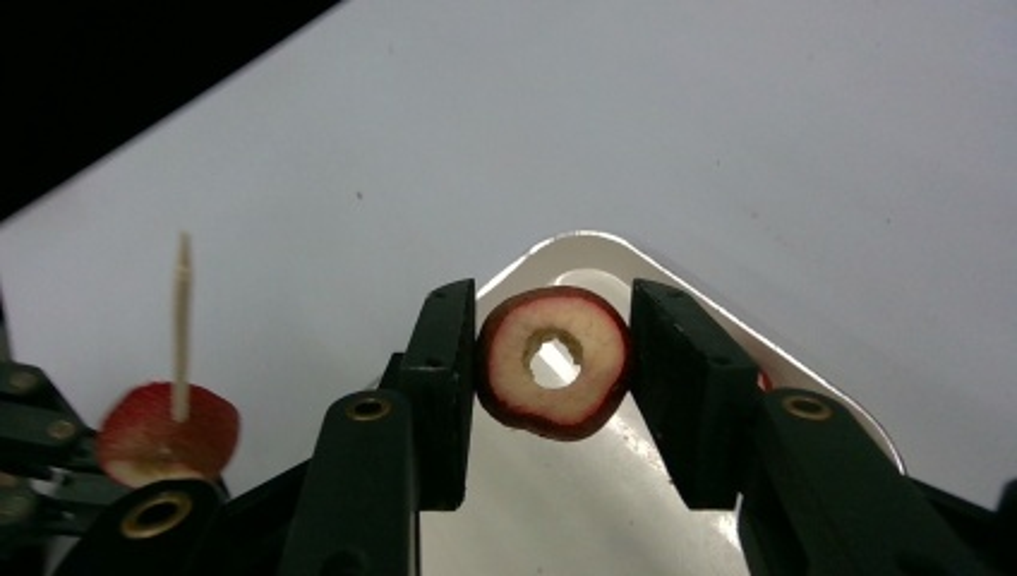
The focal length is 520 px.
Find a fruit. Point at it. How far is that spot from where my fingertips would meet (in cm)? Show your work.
Where the fingertips would meet: pixel (548, 318), depth ~ 11.2 cm
Fruit: pixel (562, 313), depth ~ 8.0 cm
Forward = object depth - fingertip depth = 8.0 - 11.2 = -3.2 cm
Right of the fingertips ~ 0.0 cm
Down from the fingertips ~ -0.3 cm
Total distance = sqrt(forward**2 + right**2 + down**2) = sqrt((-3.2)**2 + 0.0**2 + (-0.3)**2) = 3.2 cm
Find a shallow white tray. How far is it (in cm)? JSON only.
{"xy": [574, 510], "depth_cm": 17.6}
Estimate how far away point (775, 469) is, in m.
0.061
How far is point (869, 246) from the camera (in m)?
0.199
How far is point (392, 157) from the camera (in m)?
0.309
